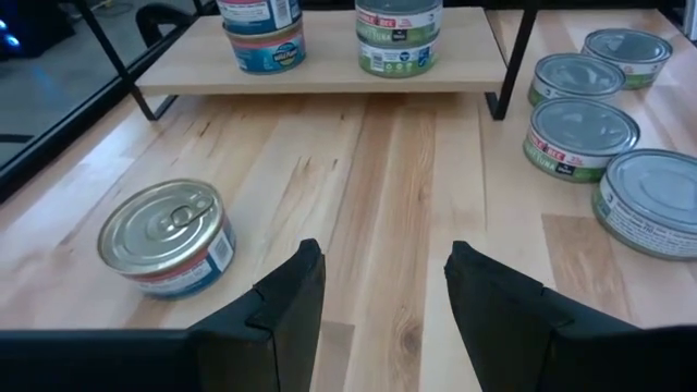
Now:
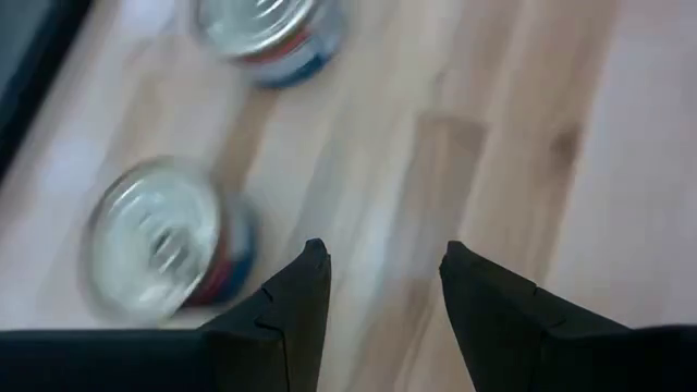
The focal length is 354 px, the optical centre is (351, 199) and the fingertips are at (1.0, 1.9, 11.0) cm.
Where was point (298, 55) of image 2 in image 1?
[197, 271]
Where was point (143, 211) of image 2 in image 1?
out of view
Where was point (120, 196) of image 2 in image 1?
out of view
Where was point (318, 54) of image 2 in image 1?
[216, 268]
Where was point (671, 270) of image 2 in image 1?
out of view
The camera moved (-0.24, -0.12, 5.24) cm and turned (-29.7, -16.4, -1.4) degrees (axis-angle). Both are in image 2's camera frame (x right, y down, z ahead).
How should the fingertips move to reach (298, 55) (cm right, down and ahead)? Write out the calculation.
Same point in image 1: (197, 271)
Lens distortion: small, but the parallax is too slight for a reliable depth
Estimated depth ~ 20.9 cm
Right of the camera = (x - centre x) * depth / focal length = (298 - 351) * 20.9 / 354 = -3.1 cm
Down from the camera = (y - centre y) * depth / focal length = (55 - 199) * 20.9 / 354 = -8.5 cm
From the fingertips = (right, down, depth) - fingertips = (-3.1, -8.5, 20.9) - (1.0, 1.9, 11.0) = (-4.1, -10.4, 9.9) cm
If I closed now, would that point be between the fingertips? no
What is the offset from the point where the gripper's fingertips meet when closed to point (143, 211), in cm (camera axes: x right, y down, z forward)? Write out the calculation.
Same point in image 1: out of view, so can't triangulate
Estimated depth ~ 19.7 cm
Right of the camera = (x - centre x) * depth / focal length = (143 - 351) * 19.7 / 354 = -11.6 cm
Down from the camera = (y - centre y) * depth / focal length = (211 - 199) * 19.7 / 354 = 0.7 cm
From the fingertips = (right, down, depth) - fingertips = (-11.6, 0.7, 19.7) - (1.0, 1.9, 11.0) = (-12.6, -1.2, 8.7) cm
If I closed now, would that point be between the fingertips? no
